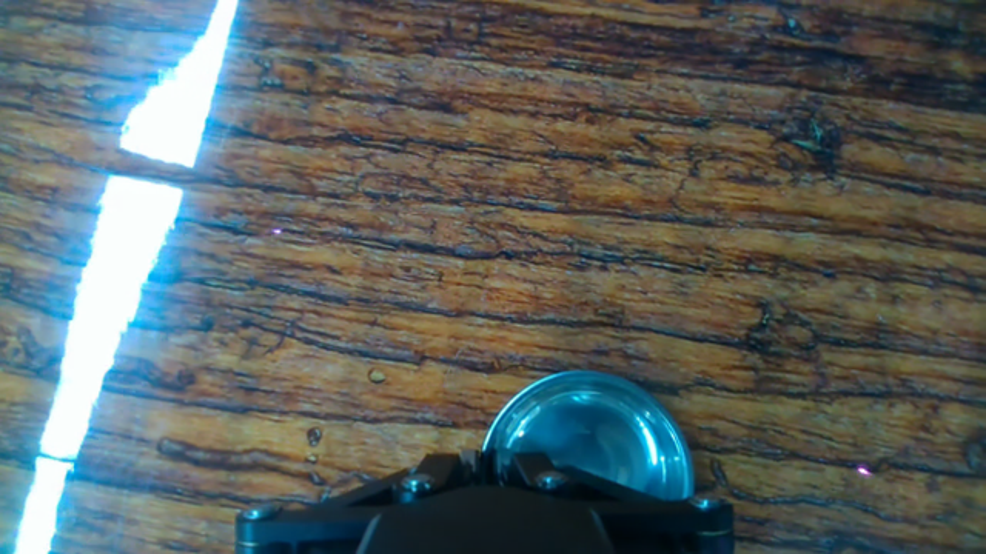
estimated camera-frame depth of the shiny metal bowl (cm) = 24.8
